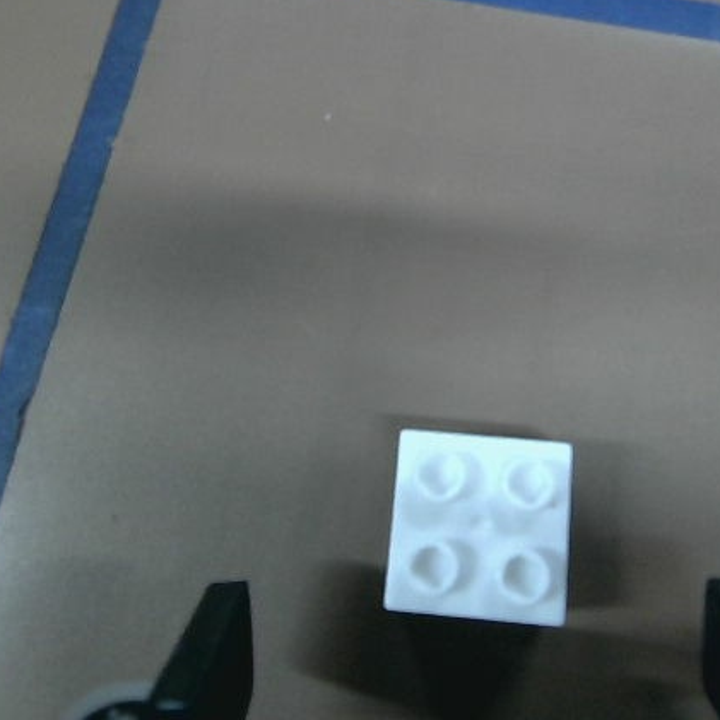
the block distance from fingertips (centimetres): 2.7
